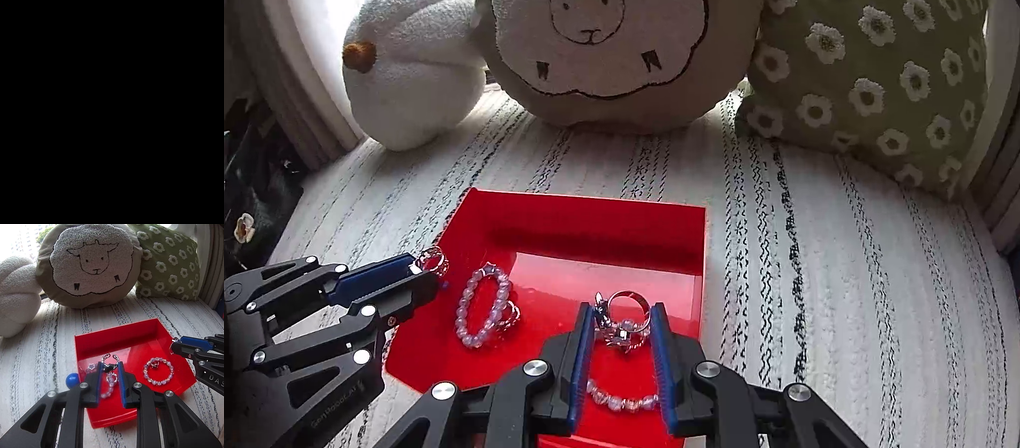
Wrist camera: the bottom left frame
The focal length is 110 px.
<question>The red tray @ column 117, row 331 from the sheep cushion @ column 90, row 265, distance? A rough figure will do.</question>
<answer>Roughly 19 cm in a straight line.</answer>
<question>Pixel column 163, row 313 from the green flowered cushion @ column 169, row 262, distance? A rough figure will do.</question>
<answer>Roughly 22 cm in a straight line.</answer>
<question>Pixel column 78, row 300 from the blue ball @ column 72, row 380, distance? A rough figure will do.</question>
<answer>Roughly 24 cm in a straight line.</answer>
<question>Pixel column 106, row 254 from the striped cover @ column 31, row 362, distance? A rough figure will do.</question>
<answer>Roughly 36 cm in a straight line.</answer>
<question>Pixel column 103, row 380 from pixel column 141, row 325, distance? A rough figure will do.</question>
<answer>Roughly 15 cm in a straight line.</answer>
<question>Pixel column 57, row 276 from pixel column 134, row 422, distance? A rough figure will do.</question>
<answer>Roughly 40 cm in a straight line.</answer>
<question>Need depth of the red tray @ column 117, row 331 from the camera. A rough figure will do.</question>
<answer>It's about 23 cm away.</answer>
<question>What's the range from the camera to pixel column 134, row 422? A rough figure will do.</question>
<answer>I'd estimate 15 cm.</answer>
